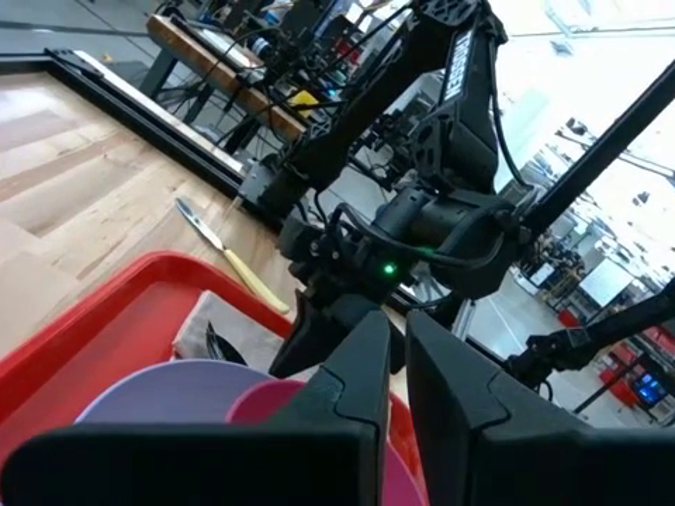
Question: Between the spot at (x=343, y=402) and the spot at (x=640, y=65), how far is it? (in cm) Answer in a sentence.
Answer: The vector from the spot at (x=640, y=65) to the spot at (x=343, y=402) has a length of 525.3 cm.

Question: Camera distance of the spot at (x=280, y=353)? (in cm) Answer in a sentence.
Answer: The distance between the lens and the spot at (x=280, y=353) is 41.2 cm.

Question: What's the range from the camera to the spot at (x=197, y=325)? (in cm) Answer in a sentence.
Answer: Measured from the camera, the spot at (x=197, y=325) is 41.8 cm away.

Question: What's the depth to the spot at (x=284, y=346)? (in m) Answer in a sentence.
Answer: In camera coordinates, the spot at (x=284, y=346) has a depth of 0.414 m.

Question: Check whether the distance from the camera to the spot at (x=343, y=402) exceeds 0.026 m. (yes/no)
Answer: Yes.

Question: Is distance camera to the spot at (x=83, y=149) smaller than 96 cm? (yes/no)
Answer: Yes.

